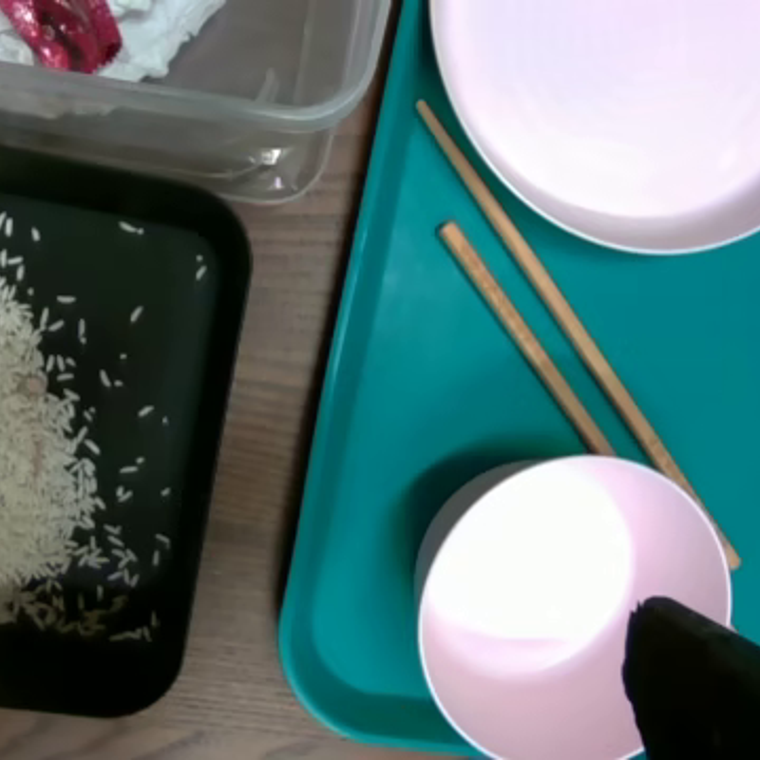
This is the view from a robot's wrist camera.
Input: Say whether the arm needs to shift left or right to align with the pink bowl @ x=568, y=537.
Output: Right.
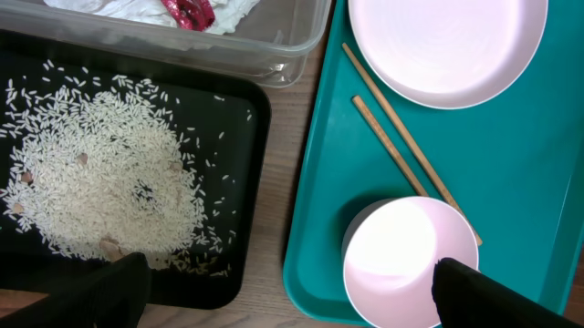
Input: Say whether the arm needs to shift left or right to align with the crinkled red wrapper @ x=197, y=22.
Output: Left.
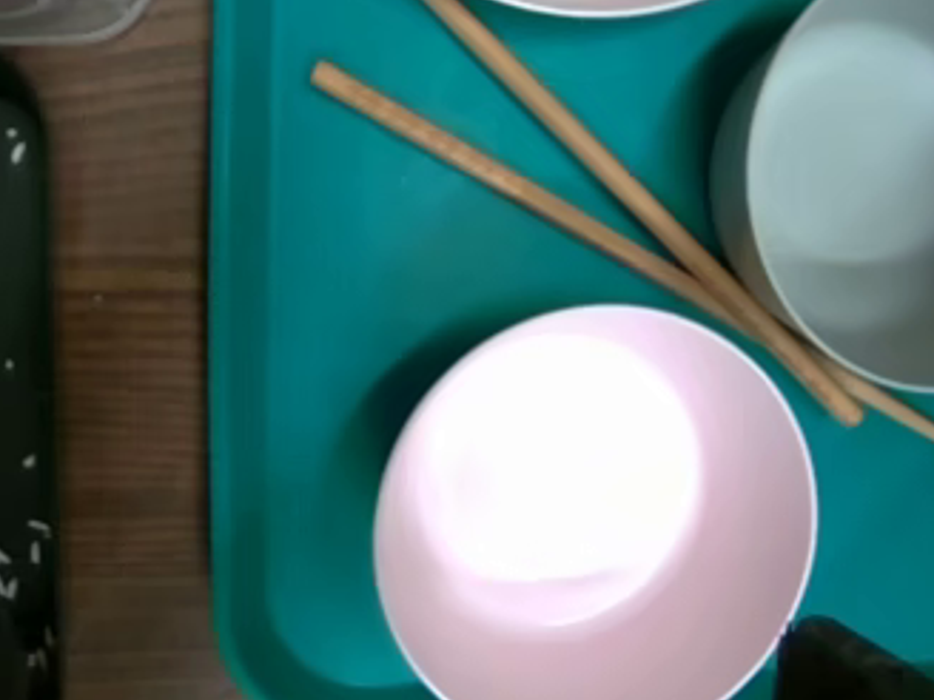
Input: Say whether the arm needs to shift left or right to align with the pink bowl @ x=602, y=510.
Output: Right.
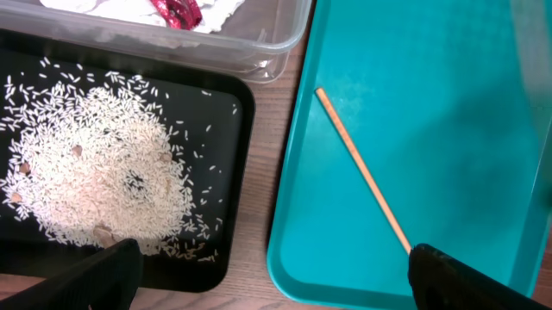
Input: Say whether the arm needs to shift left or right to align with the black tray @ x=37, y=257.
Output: Left.
